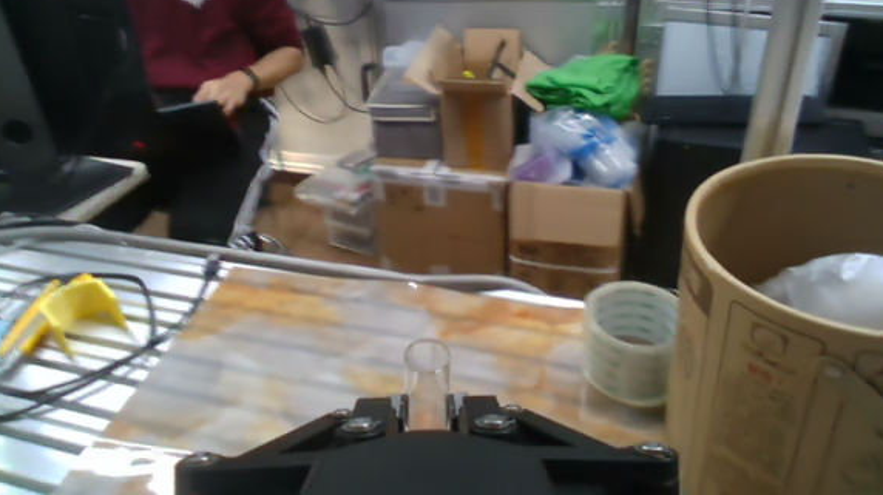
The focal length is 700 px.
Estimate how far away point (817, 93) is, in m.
1.845
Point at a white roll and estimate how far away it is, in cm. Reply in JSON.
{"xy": [632, 309], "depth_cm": 66.2}
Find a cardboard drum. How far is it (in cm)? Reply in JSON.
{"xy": [800, 387], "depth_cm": 40.8}
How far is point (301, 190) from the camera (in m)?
2.202
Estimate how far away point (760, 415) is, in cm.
43.8
